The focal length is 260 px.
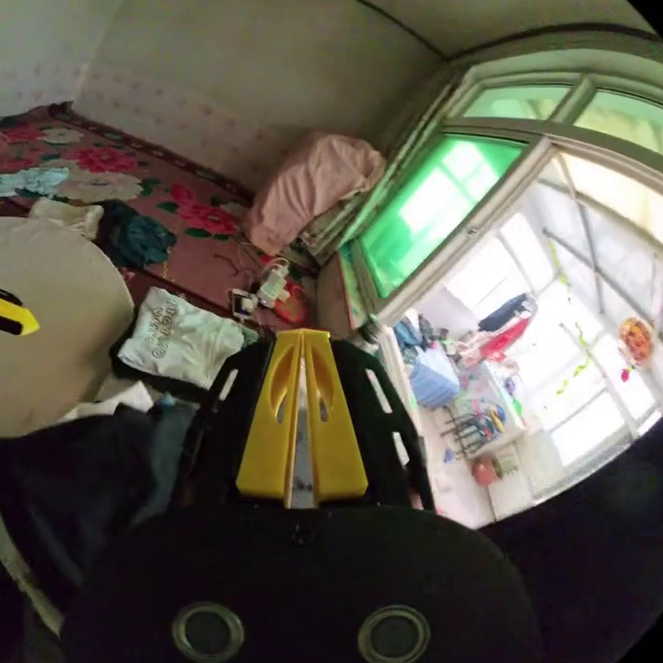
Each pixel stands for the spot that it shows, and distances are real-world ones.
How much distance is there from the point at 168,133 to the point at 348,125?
202.8 cm

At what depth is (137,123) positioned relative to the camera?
190.0 centimetres

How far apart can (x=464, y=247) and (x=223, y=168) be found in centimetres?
262.9

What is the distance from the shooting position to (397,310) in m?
1.57

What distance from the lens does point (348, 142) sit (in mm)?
1796

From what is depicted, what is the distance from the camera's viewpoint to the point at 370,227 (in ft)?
7.29

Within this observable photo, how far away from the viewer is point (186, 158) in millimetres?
2291

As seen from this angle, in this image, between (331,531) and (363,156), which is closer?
(331,531)

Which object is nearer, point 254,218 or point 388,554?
point 388,554

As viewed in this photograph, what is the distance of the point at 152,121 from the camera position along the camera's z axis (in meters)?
1.93

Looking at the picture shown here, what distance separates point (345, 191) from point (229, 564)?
2236mm

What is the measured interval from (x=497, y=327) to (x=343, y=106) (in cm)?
353.3

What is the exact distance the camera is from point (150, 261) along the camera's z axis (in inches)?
42.55

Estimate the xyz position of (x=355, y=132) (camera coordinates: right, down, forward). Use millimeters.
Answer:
(319, -2145, 2376)

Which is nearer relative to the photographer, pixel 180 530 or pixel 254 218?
pixel 180 530

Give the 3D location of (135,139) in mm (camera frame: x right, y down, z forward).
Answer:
(-2176, -2259, 1973)

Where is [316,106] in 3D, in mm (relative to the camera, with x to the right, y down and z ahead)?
(-86, -2375, 2176)

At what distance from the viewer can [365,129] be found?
2355 millimetres

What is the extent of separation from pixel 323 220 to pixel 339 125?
136.4 cm

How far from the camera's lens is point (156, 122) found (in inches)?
76.59

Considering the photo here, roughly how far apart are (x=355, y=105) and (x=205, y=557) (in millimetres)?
3274
